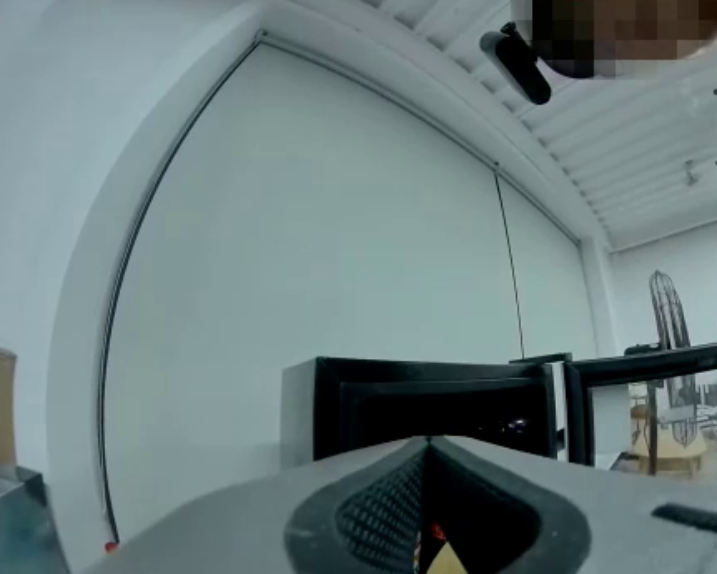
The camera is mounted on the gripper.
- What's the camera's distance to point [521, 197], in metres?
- About 1.849 m
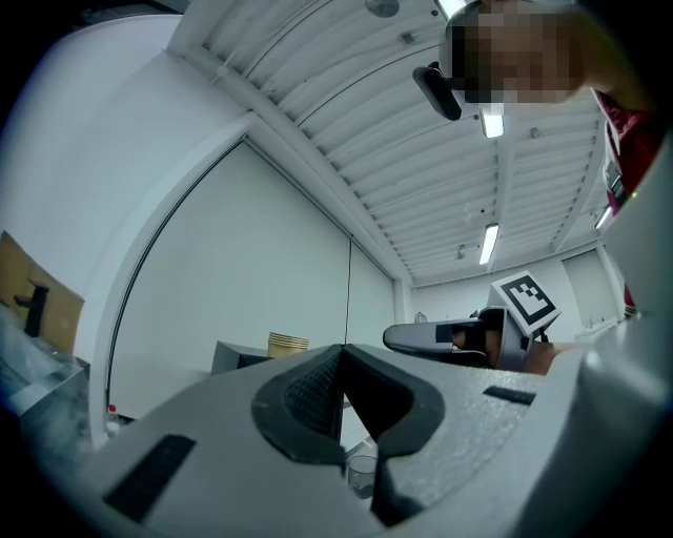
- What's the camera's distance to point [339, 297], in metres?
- About 1.762 m
